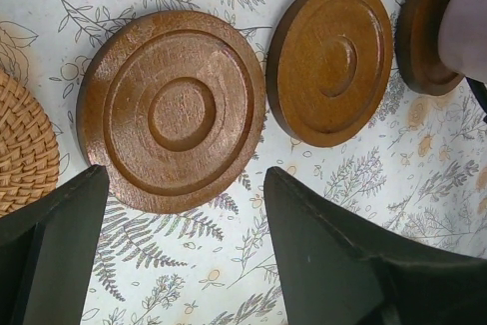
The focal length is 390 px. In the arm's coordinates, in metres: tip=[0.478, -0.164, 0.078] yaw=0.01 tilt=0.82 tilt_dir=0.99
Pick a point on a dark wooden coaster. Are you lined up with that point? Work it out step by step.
Dark wooden coaster: at (170, 107)
Spot straight below the gripper: (130, 139)
Error right in the image ~ 0.024 m
Error up in the image ~ 0.014 m
Image right, in the arm's axes = (cos(yaw), sin(yaw)) = (cos(0.01), sin(0.01)) = (1.000, 0.010)
Image up, in the arm's axes = (-sin(yaw), cos(yaw)) = (-0.010, 1.000)
Move = error right * image right + error up * image up = 0.024 * (1.000, 0.010) + 0.014 * (-0.010, 1.000) = (0.024, 0.014) m
Goal = tip + move = (0.478, -0.164) + (0.024, 0.014) = (0.502, -0.150) m
Distance to move = sqrt(0.024**2 + 0.014**2) = 0.028 m
Lined up (within 0.02 m)? 0.028 >= 0.02, so no
